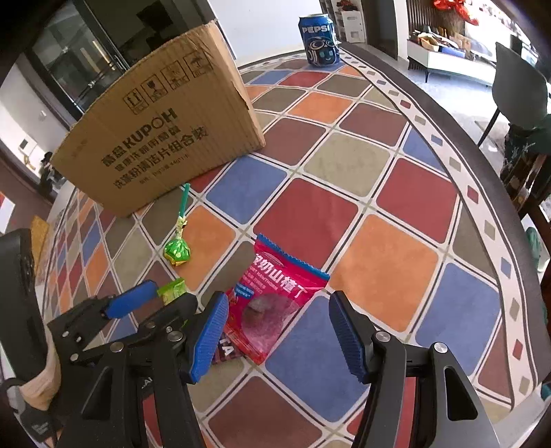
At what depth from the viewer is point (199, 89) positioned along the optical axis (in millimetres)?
138

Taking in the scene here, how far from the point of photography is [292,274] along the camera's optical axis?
0.131m

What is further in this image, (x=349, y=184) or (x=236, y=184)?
(x=236, y=184)

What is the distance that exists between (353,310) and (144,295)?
17.3cm

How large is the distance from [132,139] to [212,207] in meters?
0.113

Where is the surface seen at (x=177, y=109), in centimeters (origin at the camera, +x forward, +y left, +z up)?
(14.8, 8.9, 11.4)

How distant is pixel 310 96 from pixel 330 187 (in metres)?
0.173

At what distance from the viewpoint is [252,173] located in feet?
0.687

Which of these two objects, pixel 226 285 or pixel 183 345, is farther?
pixel 226 285

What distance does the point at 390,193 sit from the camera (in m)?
0.159

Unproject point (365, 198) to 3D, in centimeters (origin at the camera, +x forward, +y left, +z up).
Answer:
(16.4, -7.2, 3.2)

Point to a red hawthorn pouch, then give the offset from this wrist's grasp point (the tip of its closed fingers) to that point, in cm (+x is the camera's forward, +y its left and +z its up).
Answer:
[275,296], offset (-0.1, 0.3, 0.0)

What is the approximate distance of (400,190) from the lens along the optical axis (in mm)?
157

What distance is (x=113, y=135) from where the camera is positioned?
141mm

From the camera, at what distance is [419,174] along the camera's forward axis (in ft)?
0.517

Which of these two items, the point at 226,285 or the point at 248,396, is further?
the point at 226,285

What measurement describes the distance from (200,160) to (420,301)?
0.789ft

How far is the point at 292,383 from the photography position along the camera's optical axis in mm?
120
